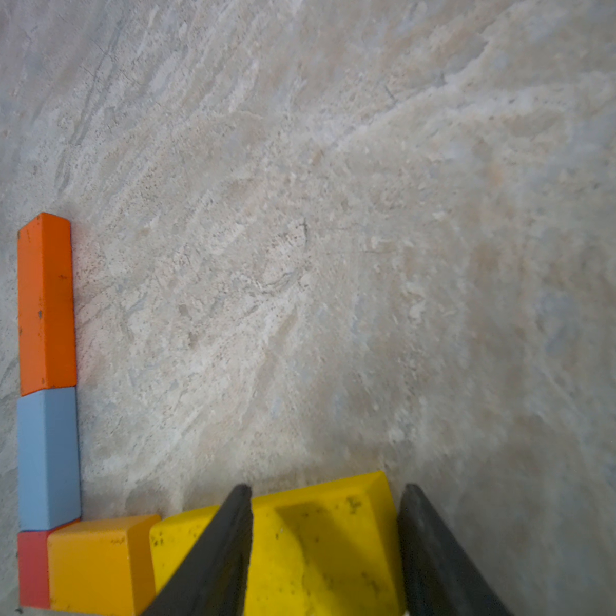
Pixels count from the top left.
grip width for the orange block at (48, 355): 2.8 cm
camera-to-orange block at (48, 355) distance: 17.1 cm
the orange block at (48, 355) overall length: 8.7 cm
depth reading for the yellow block at (99, 553): 13.7 cm
